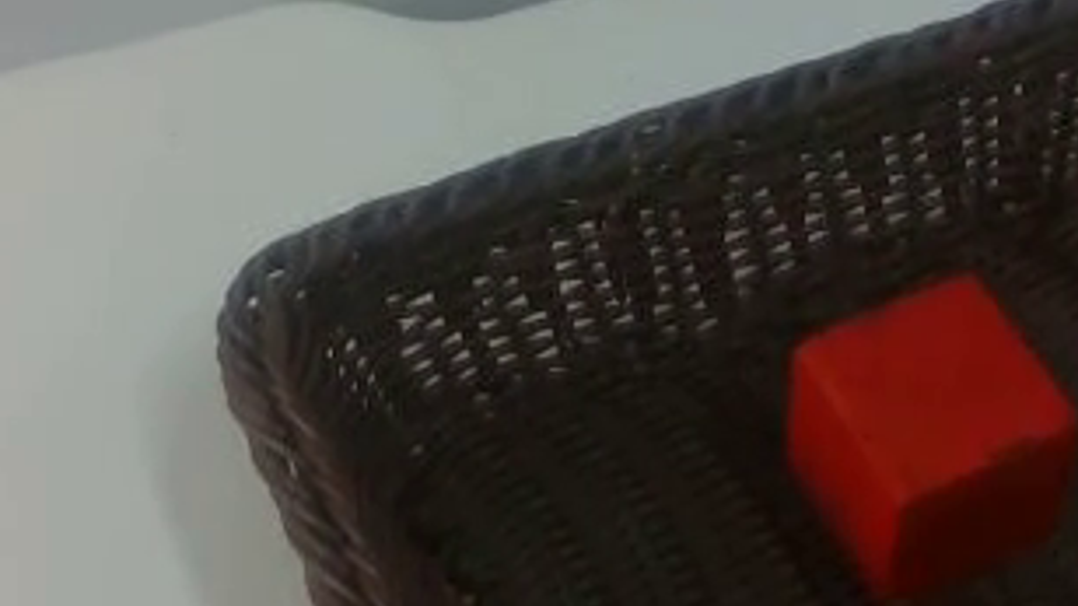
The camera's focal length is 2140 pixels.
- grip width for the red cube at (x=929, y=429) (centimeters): 6
